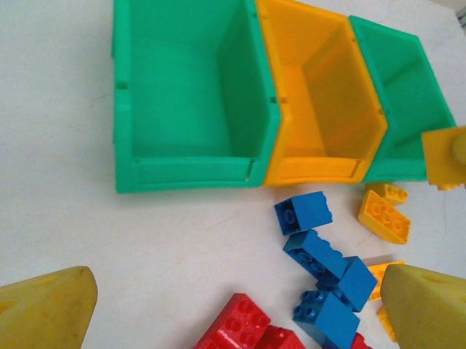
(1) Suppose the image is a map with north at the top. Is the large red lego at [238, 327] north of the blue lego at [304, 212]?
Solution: no
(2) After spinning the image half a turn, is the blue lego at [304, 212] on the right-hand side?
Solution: no
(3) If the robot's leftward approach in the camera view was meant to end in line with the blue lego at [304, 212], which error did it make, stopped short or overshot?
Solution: overshot
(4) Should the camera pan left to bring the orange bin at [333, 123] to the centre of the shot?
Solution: no
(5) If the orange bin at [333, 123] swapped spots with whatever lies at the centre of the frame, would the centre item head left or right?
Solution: right
